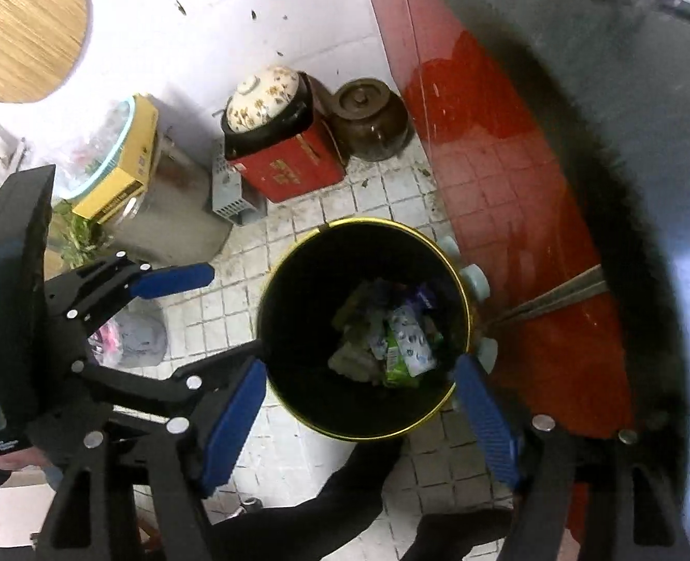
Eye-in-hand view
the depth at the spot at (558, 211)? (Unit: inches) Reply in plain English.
By my estimate, the spot at (558, 211) is 6.0 in from the camera.

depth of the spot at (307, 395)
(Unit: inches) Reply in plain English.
Along the camera's viewing axis, the spot at (307, 395) is 14.8 in out.

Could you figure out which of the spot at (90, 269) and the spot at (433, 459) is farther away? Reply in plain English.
Depth comparison of the spot at (90, 269) and the spot at (433, 459): the farther is the spot at (433, 459).

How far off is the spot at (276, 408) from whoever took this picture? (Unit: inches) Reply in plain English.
Measured from the camera, the spot at (276, 408) is 34.0 in away.

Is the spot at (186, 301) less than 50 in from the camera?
yes

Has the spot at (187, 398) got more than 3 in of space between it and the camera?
yes

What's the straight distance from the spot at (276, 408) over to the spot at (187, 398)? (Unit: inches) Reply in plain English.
The straight-line distance between the spot at (276, 408) and the spot at (187, 398) is 32.4 in.

